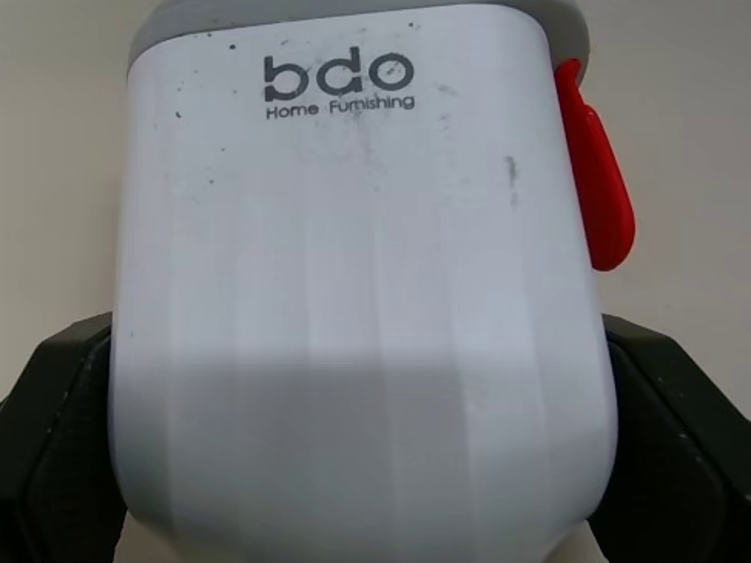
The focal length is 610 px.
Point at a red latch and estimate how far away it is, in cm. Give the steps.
Pixel: (597, 176)
Opposite edges: (575, 59), (618, 265)
Apparent span = √((618 − 575)² + (265 − 59)²) = 210 px
True span ≈ 3.2 cm
Distance from the camera = focal length × true span ÷ apparent span = 610 × 3.2 ÷ 210 = 9.3 cm
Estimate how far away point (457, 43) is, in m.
0.077
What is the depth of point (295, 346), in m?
0.066
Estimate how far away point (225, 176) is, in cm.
7.5
